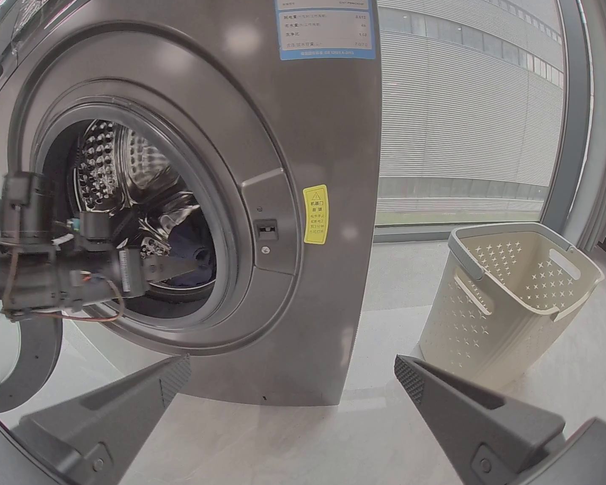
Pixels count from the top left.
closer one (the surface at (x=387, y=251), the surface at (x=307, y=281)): the surface at (x=307, y=281)
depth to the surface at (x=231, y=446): 14 in
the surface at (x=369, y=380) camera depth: 20 in
